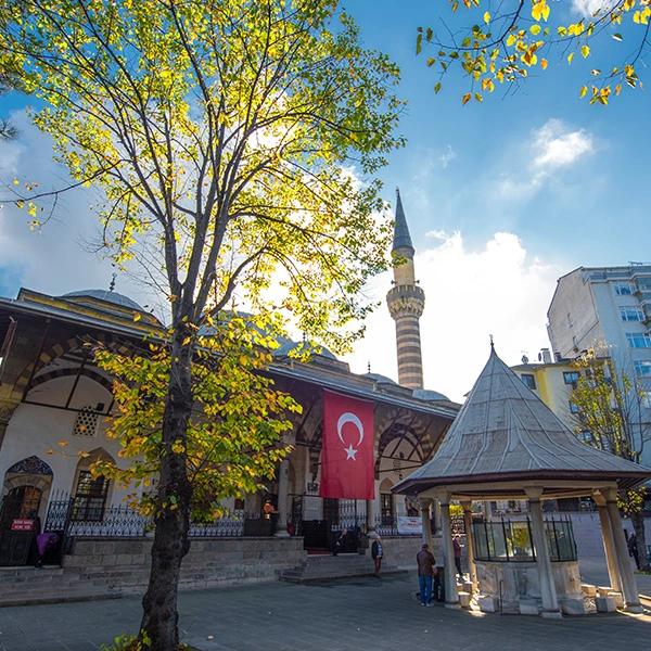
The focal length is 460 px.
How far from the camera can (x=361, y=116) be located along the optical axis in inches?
302

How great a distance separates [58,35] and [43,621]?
9.15 metres

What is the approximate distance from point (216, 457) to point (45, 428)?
12286 millimetres

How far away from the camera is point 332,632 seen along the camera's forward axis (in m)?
7.34

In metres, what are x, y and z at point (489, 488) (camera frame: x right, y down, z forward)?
(3.51, 3.48, 9.83)

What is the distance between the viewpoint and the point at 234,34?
7.11 metres

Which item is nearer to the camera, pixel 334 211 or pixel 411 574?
pixel 334 211

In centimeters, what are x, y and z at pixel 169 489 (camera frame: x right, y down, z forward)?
(-182, 193, 540)

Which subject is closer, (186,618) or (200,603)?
(186,618)

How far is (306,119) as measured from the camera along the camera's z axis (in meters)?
8.14

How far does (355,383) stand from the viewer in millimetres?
26547

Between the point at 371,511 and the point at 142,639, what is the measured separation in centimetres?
1262

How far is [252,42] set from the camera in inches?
280

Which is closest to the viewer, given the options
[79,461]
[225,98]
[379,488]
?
[225,98]

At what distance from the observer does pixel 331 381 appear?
1609 centimetres

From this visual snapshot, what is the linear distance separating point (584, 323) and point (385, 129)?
32281 mm

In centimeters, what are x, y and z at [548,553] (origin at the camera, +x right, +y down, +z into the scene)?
(402, 412, 831)

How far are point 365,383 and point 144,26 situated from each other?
22.3 metres

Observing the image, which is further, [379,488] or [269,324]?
[379,488]

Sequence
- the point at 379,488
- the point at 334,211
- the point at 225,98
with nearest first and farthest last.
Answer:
the point at 225,98, the point at 334,211, the point at 379,488

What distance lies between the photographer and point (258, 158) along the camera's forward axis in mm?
8227

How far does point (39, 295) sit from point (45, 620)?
14116mm

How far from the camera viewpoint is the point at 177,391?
19.4 feet
